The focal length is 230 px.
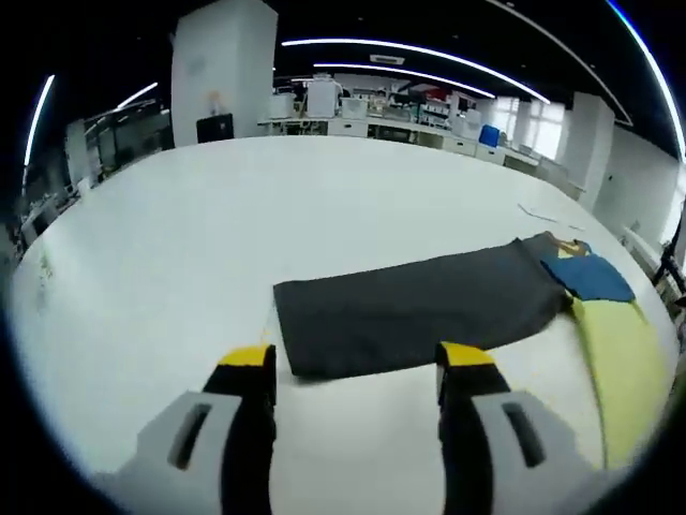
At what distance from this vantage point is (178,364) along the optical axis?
0.364 feet

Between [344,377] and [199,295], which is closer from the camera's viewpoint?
[344,377]

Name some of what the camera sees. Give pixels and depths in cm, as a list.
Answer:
- dark grey cloth (418, 306): 18.1 cm

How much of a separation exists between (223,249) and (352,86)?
22.482ft

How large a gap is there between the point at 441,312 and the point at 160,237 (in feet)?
1.164

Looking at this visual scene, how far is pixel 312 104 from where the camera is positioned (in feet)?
6.052

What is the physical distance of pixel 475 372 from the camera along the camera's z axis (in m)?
0.074

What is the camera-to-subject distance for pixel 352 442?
0.093 meters

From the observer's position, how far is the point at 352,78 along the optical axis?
200.52 inches

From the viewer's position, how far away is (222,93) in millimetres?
1558

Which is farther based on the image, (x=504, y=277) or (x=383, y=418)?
(x=504, y=277)

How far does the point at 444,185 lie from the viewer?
46.4cm

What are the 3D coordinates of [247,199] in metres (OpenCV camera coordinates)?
(-0.173, -0.087, 0.332)

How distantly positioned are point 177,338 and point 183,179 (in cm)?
48.3

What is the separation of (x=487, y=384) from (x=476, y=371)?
10 millimetres

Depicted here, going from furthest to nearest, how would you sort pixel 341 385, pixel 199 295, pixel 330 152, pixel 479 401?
pixel 330 152 > pixel 199 295 > pixel 341 385 > pixel 479 401

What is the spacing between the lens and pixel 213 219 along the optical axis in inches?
10.79

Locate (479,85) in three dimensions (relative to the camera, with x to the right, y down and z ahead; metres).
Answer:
(3.546, -4.691, 4.309)
